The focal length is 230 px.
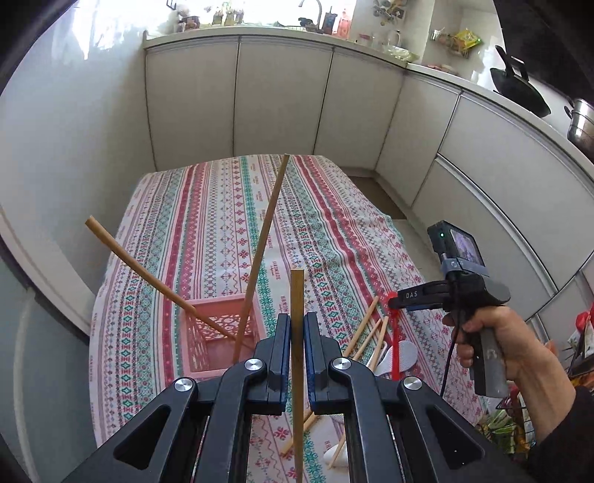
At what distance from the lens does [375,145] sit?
1.104 m

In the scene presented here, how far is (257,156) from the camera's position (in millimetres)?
612

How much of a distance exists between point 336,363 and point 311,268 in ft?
0.989

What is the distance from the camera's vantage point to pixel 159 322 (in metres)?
0.274

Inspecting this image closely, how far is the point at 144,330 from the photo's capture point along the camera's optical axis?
26.0 cm

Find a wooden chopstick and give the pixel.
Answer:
[297, 297]

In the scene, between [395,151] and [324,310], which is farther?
[395,151]

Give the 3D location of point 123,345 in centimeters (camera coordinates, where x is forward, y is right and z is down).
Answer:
(23.6, -24.7, 11.9)

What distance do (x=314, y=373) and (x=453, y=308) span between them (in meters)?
0.205

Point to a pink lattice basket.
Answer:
(219, 336)

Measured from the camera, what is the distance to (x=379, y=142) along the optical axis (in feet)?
3.595

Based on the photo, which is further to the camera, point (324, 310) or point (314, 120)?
point (314, 120)

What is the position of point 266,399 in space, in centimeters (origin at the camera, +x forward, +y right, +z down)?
(6.4, -1.0, 4.5)

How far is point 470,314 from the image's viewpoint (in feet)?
0.615

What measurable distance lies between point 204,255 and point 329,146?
37.92 inches

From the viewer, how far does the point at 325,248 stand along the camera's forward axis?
0.423 meters

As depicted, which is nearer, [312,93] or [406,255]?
[406,255]

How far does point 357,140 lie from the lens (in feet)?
3.485

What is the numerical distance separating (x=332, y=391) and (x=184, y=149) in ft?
3.723
